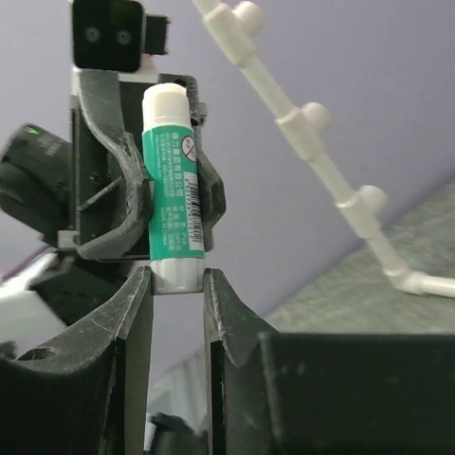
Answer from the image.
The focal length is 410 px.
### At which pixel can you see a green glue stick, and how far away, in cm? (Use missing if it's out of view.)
(173, 184), 14.2 centimeters

